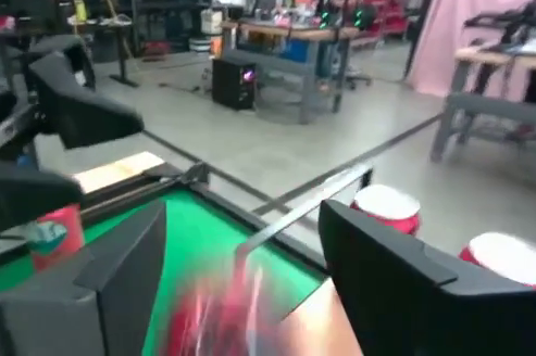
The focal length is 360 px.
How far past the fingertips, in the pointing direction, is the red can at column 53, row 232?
264 mm
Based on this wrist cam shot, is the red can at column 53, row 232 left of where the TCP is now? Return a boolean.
true
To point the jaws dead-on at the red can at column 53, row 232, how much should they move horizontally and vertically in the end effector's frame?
205 mm left, 174 mm down
